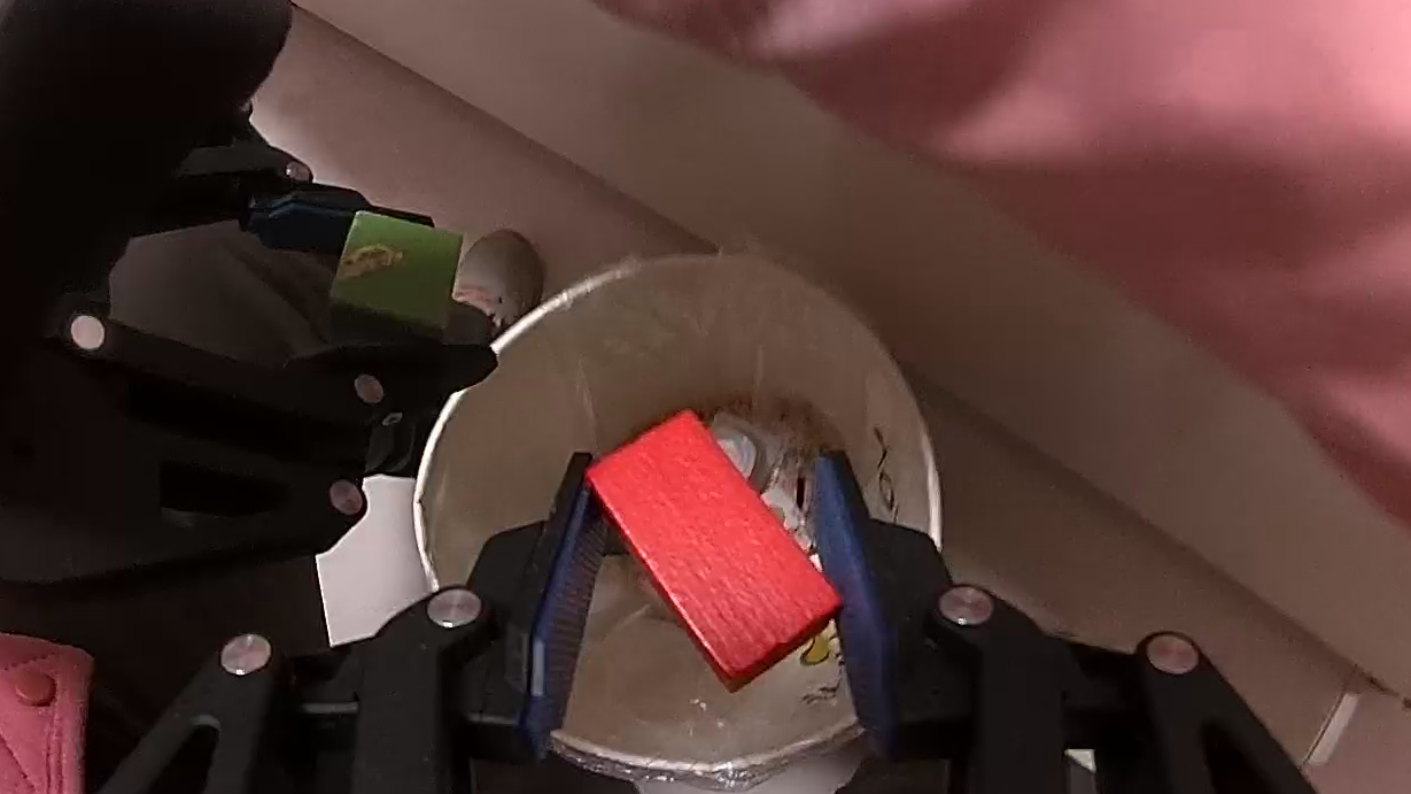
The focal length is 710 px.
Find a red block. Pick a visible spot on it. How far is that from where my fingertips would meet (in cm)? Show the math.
Where the fingertips would meet: at (711, 500), depth ~ 12.9 cm
Red block: at (723, 560), depth ~ 9.7 cm
Forward = object depth - fingertip depth = 9.7 - 12.9 = -3.2 cm
Right of the fingertips ~ 0.2 cm
Down from the fingertips ~ 0.0 cm
Total distance = sqrt(forward**2 + right**2 + down**2) = sqrt((-3.2)**2 + 0.2**2 + 0.0**2) = 3.2 cm
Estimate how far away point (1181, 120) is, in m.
0.082
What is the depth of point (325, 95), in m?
0.775
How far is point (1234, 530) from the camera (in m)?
0.430
